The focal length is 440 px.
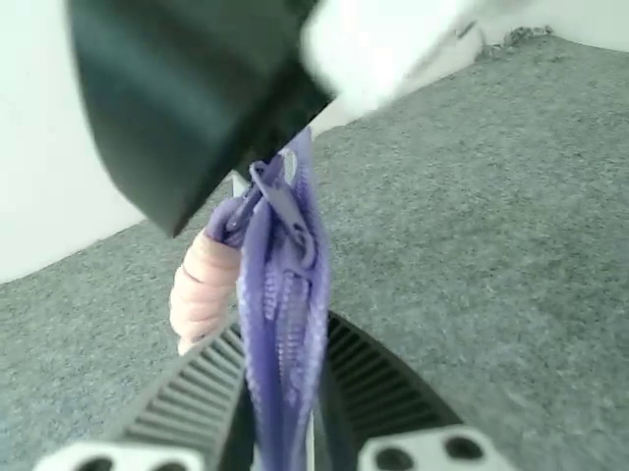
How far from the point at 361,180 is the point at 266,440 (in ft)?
1.340

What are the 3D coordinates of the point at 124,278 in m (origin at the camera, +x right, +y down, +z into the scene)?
(-0.183, 0.042, 0.431)

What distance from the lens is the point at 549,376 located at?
281 mm

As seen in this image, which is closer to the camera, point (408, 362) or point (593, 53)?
point (408, 362)

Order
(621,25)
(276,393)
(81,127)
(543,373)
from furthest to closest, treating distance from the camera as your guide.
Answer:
(621,25) > (81,127) > (543,373) > (276,393)

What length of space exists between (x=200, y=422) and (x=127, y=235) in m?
0.442

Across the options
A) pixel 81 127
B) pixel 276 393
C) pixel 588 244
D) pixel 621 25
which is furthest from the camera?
pixel 621 25

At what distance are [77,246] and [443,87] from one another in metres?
0.512

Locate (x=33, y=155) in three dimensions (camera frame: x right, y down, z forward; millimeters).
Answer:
(-264, -75, 420)

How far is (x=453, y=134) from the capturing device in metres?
0.526

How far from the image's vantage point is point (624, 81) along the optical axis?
0.546 metres

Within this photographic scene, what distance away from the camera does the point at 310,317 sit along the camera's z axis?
0.108 meters

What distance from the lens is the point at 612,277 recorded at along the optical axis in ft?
1.083

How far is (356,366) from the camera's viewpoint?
10.3 cm

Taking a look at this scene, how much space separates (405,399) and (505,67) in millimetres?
664

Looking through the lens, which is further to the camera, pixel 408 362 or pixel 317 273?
pixel 408 362

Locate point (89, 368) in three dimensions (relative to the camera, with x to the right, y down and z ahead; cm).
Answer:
(-17.7, 10.6, 35.3)

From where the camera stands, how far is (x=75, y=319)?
0.400 metres

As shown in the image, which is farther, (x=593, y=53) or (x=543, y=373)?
(x=593, y=53)

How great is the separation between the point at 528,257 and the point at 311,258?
0.999ft

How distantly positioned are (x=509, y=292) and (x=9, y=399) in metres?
0.393

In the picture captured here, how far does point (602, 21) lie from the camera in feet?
1.981

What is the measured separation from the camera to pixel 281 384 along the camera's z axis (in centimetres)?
10.3
